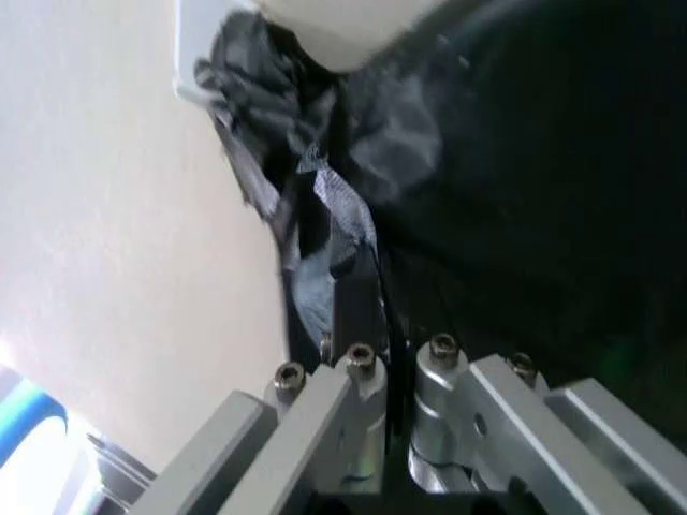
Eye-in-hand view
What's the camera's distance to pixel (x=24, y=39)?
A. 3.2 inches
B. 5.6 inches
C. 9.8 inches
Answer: C. 9.8 inches
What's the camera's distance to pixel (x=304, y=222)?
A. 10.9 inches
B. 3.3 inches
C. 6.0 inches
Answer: C. 6.0 inches
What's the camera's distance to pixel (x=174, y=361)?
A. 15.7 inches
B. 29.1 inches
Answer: A. 15.7 inches
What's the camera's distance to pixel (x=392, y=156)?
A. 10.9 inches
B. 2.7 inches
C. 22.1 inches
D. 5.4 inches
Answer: D. 5.4 inches
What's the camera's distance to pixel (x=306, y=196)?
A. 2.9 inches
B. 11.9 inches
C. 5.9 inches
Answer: C. 5.9 inches
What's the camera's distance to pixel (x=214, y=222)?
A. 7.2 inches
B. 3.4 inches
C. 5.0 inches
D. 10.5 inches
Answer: D. 10.5 inches
